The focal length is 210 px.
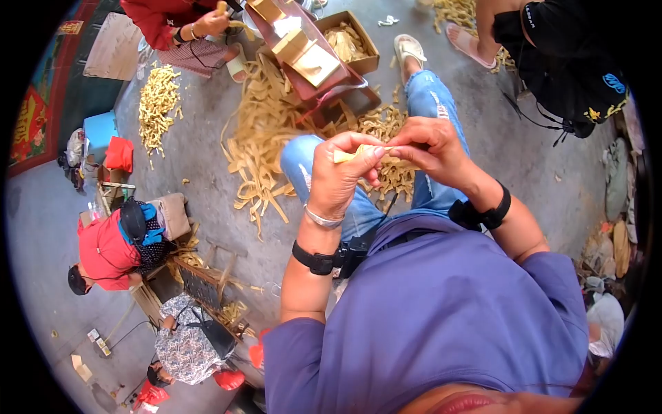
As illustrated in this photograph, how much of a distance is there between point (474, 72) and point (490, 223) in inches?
32.01

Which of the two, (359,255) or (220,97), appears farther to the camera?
(220,97)

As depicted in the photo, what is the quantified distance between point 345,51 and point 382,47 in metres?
0.28

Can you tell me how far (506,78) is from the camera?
1.897ft

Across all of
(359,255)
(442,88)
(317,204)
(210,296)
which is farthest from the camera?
(210,296)

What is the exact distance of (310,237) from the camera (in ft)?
0.93

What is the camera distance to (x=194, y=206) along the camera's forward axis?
3.984ft

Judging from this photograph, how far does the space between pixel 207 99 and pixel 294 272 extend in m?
1.16

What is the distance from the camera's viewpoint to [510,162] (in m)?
0.70

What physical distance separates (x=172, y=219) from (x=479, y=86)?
1.75 meters

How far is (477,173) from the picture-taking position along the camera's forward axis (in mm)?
218

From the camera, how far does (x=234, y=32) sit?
800mm

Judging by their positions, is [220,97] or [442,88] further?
[220,97]

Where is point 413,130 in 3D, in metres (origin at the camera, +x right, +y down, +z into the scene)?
(0.099, -0.085, 0.223)

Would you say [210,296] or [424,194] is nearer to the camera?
[424,194]

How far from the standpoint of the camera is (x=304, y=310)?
31.1 cm

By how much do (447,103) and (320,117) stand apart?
1.614ft

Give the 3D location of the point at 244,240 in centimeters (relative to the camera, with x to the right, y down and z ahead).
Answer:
(-48.4, 21.4, 114.1)

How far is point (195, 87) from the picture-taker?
38.26 inches

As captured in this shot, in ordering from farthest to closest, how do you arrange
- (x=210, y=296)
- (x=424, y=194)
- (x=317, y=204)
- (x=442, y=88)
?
(x=210, y=296), (x=424, y=194), (x=442, y=88), (x=317, y=204)

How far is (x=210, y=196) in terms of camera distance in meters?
1.14

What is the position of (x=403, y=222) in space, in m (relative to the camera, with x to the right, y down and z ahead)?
(0.148, 0.037, 0.397)

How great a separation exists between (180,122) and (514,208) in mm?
1573
